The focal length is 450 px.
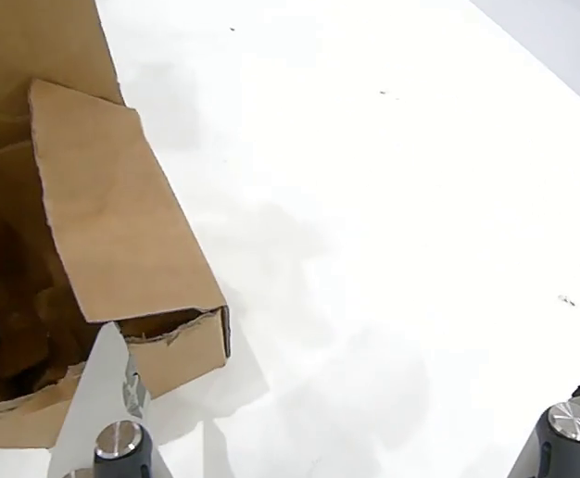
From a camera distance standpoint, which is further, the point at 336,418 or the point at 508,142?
the point at 508,142

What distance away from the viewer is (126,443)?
0.082m

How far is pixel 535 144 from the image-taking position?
293 millimetres

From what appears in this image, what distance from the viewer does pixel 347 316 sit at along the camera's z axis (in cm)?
22.4

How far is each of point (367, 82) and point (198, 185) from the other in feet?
0.443

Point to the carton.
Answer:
(105, 205)

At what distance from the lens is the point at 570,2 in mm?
1619

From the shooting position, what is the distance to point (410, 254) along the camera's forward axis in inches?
9.59

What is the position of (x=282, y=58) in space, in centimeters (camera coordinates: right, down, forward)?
(-1.0, -11.7, 31.6)

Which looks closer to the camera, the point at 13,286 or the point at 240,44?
the point at 13,286

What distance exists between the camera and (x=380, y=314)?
0.225 meters

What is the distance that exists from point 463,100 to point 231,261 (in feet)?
0.648

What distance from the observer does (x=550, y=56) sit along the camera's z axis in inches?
57.10

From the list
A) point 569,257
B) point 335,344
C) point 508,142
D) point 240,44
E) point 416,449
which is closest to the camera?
point 416,449

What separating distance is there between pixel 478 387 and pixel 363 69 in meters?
0.223

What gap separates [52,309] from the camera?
0.195 meters

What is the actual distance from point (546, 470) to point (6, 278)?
0.216 m

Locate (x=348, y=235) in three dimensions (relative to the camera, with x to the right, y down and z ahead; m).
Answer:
(0.027, 0.000, 0.248)
